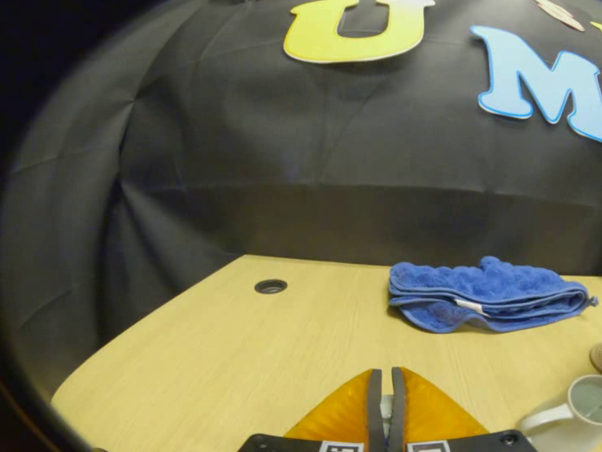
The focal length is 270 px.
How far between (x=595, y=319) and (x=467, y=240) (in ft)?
1.035

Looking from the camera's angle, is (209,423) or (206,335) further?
(206,335)

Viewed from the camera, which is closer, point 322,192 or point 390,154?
point 390,154

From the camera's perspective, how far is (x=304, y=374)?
22.7 centimetres

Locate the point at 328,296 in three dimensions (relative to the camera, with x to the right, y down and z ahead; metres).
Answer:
(0.041, 0.131, 0.411)

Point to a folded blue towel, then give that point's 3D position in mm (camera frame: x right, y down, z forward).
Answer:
(486, 295), at (266, 113, 297)

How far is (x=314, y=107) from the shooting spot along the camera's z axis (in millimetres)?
494

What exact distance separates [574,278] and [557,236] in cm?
14.1

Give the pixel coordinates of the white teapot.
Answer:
(579, 423)

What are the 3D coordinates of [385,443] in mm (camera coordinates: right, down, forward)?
(19, 77, 52)

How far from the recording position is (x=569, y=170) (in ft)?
1.033

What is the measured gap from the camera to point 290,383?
213 millimetres

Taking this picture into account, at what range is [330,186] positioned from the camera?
51.8 cm

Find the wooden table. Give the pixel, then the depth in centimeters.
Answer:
(229, 365), 24.4 centimeters

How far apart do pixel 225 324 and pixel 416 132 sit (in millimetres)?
494

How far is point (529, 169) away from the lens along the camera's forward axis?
1.176 ft

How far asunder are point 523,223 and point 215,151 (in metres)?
0.696

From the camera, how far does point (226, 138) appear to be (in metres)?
0.555

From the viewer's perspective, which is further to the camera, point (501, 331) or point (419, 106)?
point (419, 106)

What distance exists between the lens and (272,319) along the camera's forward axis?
0.346 meters
